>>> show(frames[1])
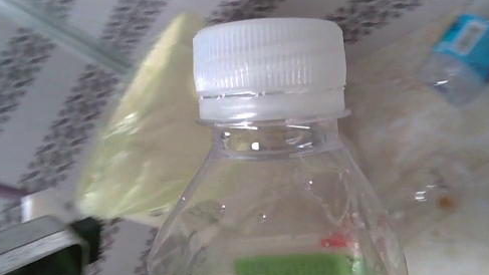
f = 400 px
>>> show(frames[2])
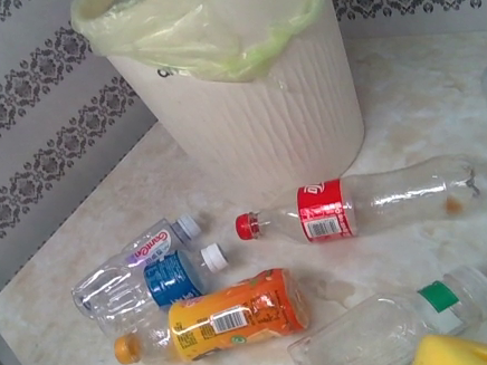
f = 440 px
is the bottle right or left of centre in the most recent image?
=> Right.
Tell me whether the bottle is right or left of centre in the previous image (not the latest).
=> Right.
